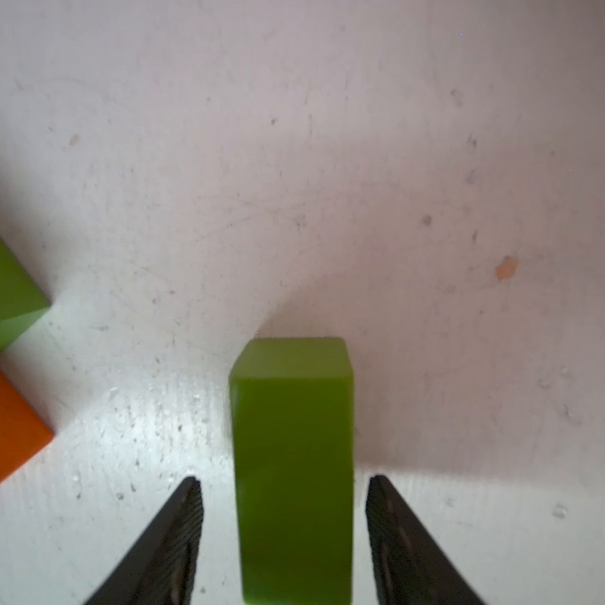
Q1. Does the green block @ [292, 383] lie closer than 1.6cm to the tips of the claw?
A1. no

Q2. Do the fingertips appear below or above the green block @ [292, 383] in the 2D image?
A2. below

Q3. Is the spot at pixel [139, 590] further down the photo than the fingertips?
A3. yes

